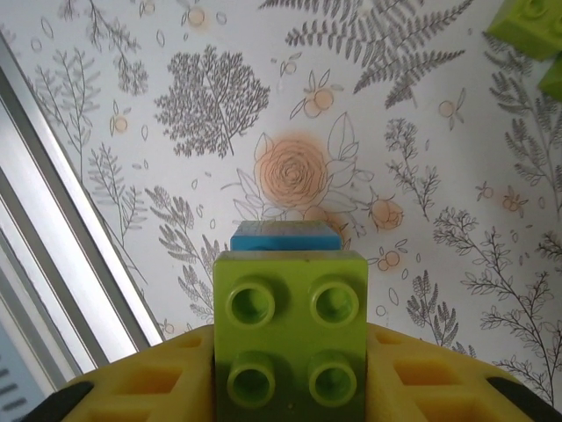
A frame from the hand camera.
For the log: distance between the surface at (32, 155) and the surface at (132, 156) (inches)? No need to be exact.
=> 2 in
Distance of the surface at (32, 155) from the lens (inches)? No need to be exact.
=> 8 in
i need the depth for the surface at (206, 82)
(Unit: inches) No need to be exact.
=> 7 in
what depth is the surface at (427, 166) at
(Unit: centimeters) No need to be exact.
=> 19 cm
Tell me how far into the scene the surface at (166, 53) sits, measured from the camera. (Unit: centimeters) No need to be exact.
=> 19 cm
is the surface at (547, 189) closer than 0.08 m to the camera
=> no
